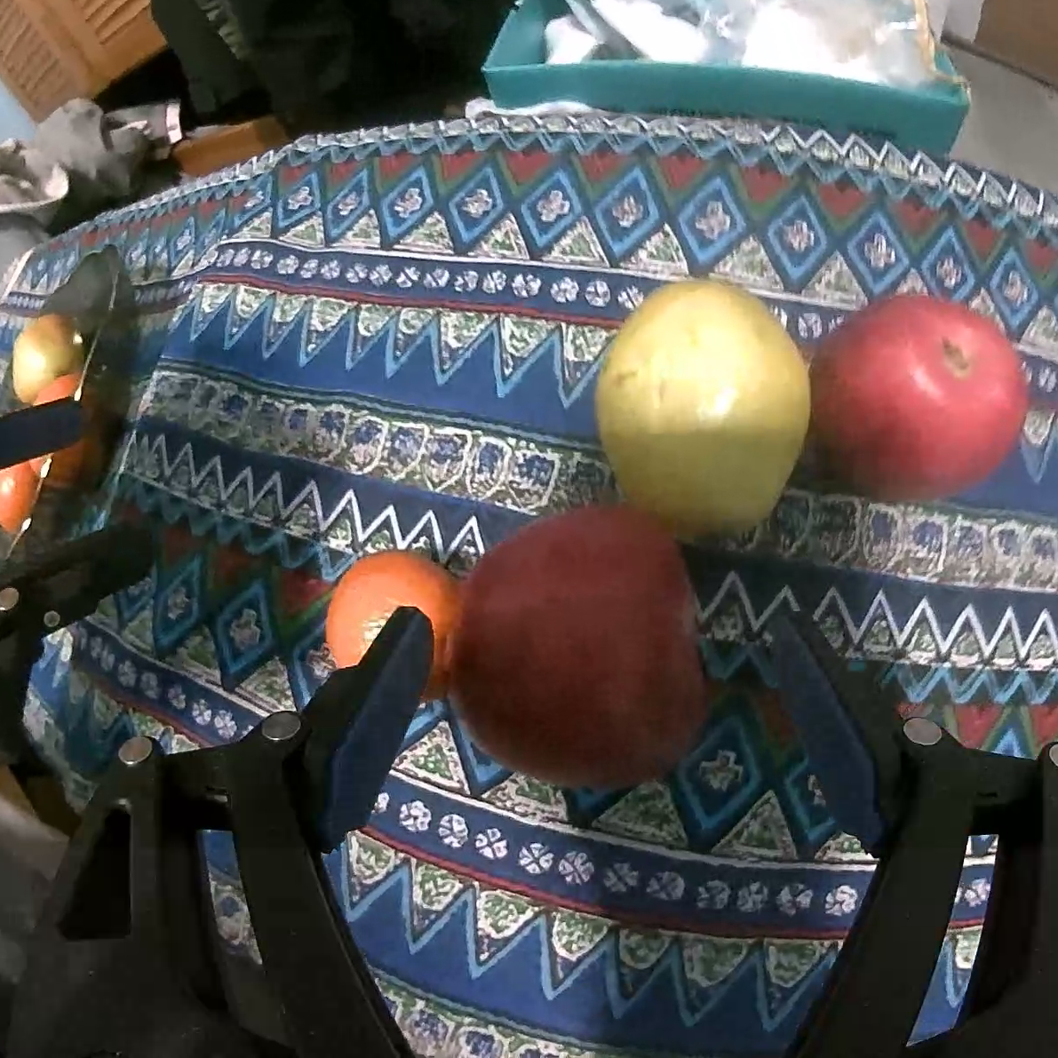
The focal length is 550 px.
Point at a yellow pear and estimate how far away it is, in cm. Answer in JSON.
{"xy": [704, 406], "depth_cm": 13.8}
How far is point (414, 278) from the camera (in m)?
0.22
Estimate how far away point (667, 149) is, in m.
0.21
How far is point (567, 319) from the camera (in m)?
0.21
